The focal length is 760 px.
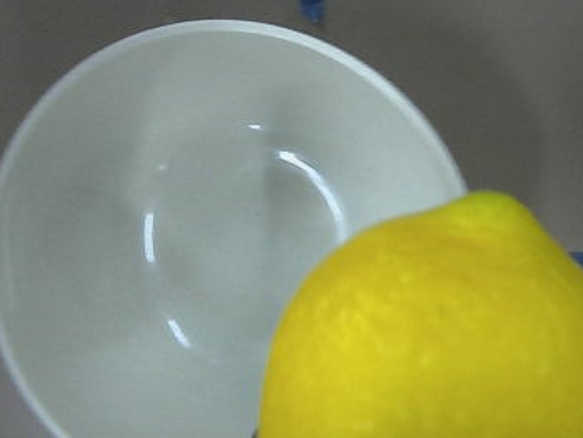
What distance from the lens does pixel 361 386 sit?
113mm

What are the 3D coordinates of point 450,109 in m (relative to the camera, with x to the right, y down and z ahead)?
(0.060, -0.041, 0.282)

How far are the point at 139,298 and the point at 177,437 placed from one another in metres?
0.05

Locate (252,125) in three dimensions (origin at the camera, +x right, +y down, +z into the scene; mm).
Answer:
(-14, -35, 291)

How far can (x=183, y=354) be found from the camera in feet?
0.98

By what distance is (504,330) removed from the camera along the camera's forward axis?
4.42 inches

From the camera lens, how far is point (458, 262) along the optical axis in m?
0.12

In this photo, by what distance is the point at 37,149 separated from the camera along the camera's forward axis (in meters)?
0.24

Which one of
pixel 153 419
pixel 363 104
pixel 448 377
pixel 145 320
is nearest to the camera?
pixel 448 377

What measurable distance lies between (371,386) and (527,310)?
0.087 feet

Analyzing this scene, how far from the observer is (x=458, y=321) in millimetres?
113

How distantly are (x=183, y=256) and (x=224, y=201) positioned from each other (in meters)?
0.03

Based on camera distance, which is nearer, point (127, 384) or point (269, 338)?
point (127, 384)

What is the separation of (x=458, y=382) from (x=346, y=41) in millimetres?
198

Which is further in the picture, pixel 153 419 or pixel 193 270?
pixel 193 270

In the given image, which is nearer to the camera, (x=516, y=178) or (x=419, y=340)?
(x=419, y=340)

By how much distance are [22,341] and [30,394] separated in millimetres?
17

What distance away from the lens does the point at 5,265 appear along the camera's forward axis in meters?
0.25

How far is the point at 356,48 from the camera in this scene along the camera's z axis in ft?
0.94

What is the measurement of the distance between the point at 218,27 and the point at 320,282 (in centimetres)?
11.7

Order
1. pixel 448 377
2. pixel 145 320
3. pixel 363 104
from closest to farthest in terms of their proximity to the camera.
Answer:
1. pixel 448 377
2. pixel 363 104
3. pixel 145 320

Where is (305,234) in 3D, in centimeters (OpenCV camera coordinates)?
(0.6, 0.6, 29.6)

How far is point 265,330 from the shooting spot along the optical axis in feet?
1.00
